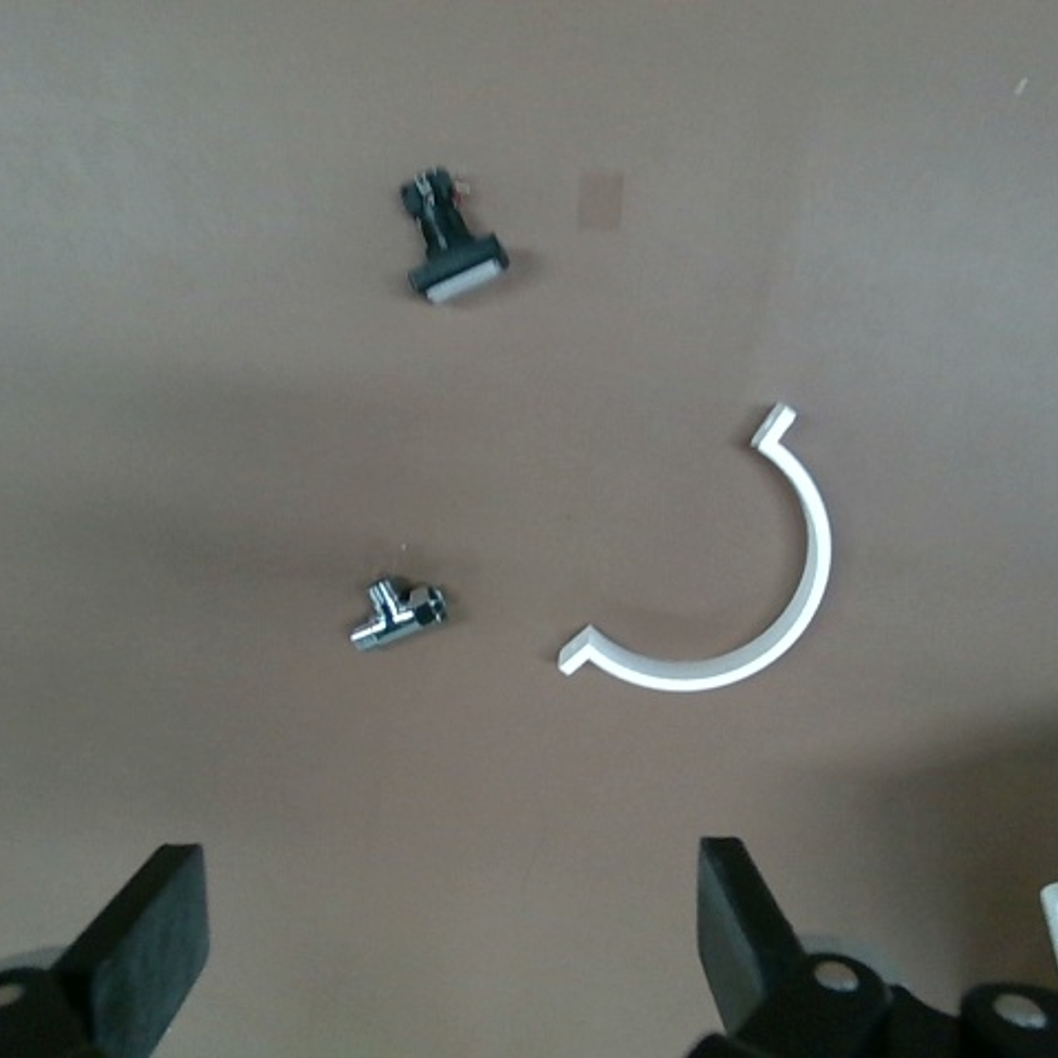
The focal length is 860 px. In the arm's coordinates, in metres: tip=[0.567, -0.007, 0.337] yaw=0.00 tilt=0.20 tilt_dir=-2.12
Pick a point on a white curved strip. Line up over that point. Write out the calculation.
White curved strip: pixel (594, 649)
Going straight down, the gripper lands at: (552, 497)
Gap right in the image ≈ 0.025 m
Gap up in the image ≈ -0.085 m
Image right, in the arm's axes = (cos(yaw), sin(yaw)) = (cos(0.00), sin(0.00)) = (1.000, 0.000)
Image up, in the arm's axes = (-sin(yaw), cos(yaw)) = (0.000, 1.000)
Move = gap right * image right + gap up * image up = 0.025 * (1.000, 0.000) + (-0.085) * (0.000, 1.000) = (0.025, -0.085) m
Goal = tip + move = (0.567, -0.007) + (0.025, -0.085) = (0.592, -0.092) m
Length of the move = sqrt(0.025^2 + (-0.085)^2) = 0.089 m
Lined up before the move (within 0.02 m)? 0.089 >= 0.02, so no
